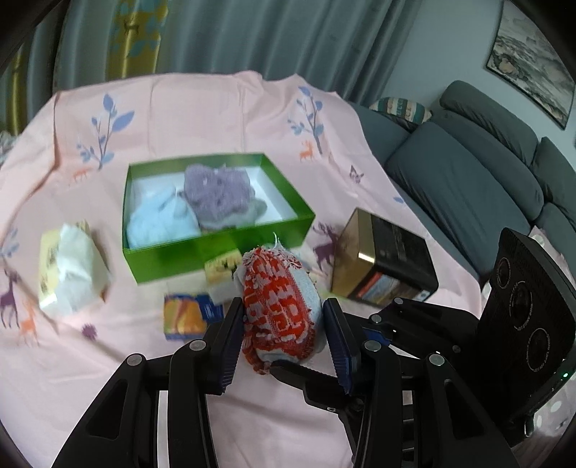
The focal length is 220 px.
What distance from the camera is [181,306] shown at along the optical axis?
22.3 centimetres

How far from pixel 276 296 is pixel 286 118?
0.604 meters

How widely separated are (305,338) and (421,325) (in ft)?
0.286

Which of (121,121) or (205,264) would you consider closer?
(205,264)

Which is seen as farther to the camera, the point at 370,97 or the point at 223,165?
the point at 370,97

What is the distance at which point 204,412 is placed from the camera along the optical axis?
49 mm

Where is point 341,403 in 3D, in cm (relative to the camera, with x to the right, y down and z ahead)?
(2.6, 7.4, 8.3)

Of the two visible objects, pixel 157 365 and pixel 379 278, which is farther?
pixel 379 278

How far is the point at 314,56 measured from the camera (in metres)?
0.816

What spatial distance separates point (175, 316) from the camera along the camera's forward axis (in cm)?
21.3

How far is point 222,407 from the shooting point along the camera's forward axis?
179mm

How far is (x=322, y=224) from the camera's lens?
16.99 inches

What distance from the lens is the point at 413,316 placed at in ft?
0.427

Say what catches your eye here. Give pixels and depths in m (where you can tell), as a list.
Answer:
- dark tin (389, 263): 0.266 m
- red-and-white knitted cloth (279, 310): 0.100 m
- tissue pack (72, 266)
- pink sheet (187, 108): 0.432 m
- open green box (216, 248): 0.273 m

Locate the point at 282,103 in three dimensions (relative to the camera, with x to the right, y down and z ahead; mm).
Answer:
(-10, -419, 555)

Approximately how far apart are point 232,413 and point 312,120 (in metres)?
0.693

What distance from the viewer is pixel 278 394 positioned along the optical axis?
206 mm

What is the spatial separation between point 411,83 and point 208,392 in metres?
1.620
